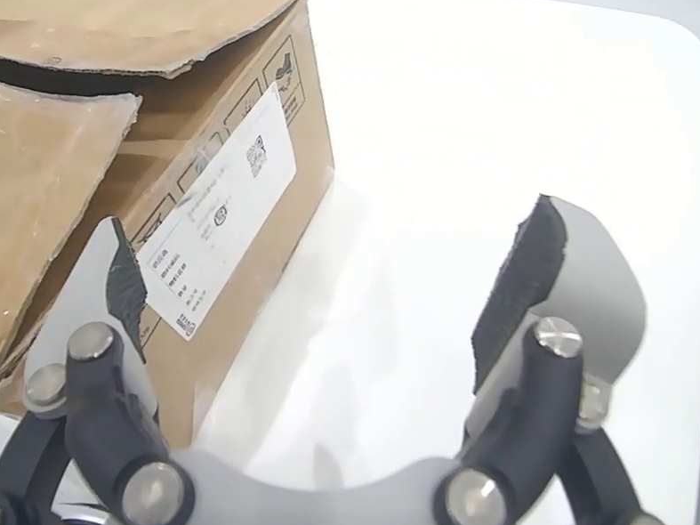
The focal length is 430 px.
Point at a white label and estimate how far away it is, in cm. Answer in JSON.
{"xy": [187, 262], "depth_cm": 21.8}
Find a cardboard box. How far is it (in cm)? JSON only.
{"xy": [21, 105], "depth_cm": 18.9}
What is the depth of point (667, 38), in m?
0.409
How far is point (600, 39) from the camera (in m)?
0.419
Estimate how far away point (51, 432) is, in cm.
8.1
